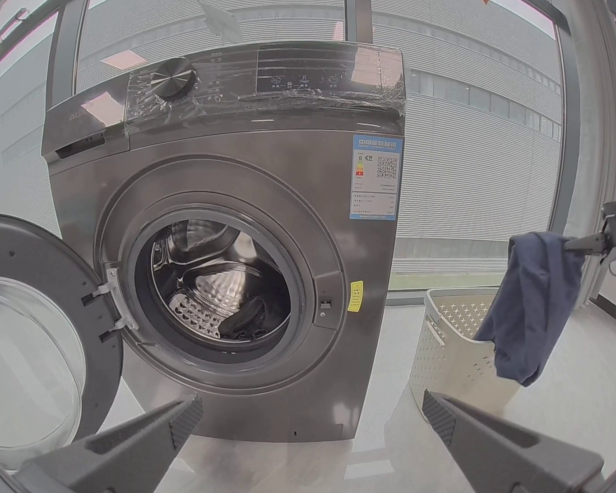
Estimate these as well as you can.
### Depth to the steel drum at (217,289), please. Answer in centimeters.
66.7 centimeters

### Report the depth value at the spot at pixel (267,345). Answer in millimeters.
438 millimeters

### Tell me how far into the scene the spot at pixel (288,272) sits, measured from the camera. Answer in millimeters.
343 millimeters

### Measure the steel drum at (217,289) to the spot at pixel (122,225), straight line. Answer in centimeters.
38.6 centimeters

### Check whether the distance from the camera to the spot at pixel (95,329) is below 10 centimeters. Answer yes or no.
no

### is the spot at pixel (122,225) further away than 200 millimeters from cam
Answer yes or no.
yes

